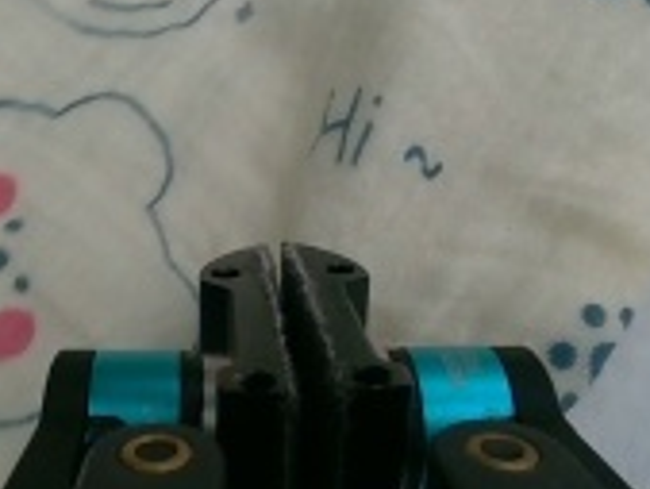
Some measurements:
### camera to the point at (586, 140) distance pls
Estimated at 11.7 centimetres.

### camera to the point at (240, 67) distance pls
Estimated at 13.7 centimetres.

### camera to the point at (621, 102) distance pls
Estimated at 12.4 centimetres.

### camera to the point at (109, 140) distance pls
Estimated at 12.7 centimetres.

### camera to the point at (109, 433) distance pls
Estimated at 6.9 centimetres.

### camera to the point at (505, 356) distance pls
Estimated at 8.4 centimetres.

